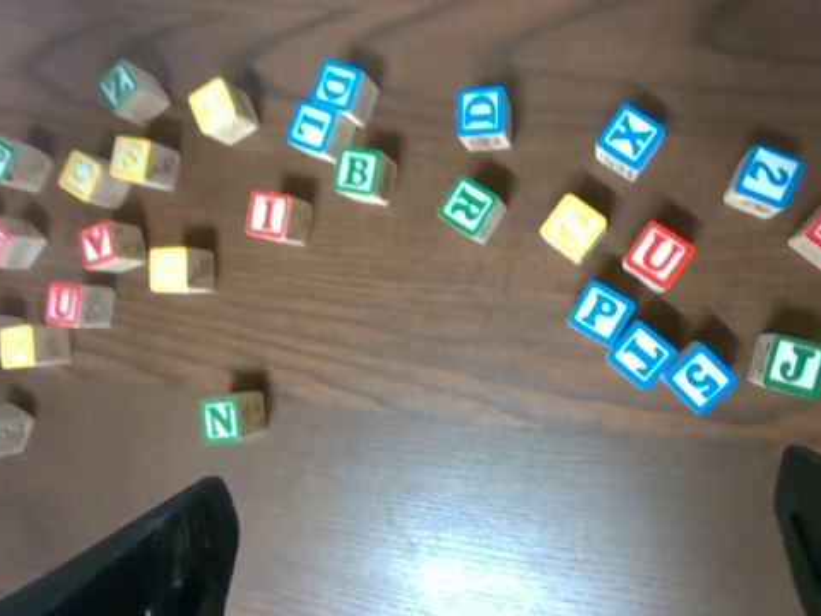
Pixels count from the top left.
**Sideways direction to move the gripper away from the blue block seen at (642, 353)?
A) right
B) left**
B) left

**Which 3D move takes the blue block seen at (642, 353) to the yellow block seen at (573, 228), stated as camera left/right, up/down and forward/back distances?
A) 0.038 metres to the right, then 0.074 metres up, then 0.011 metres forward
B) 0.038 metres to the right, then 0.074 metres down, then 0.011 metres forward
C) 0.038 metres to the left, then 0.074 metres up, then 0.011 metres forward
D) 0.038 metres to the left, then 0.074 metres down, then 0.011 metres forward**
C) 0.038 metres to the left, then 0.074 metres up, then 0.011 metres forward

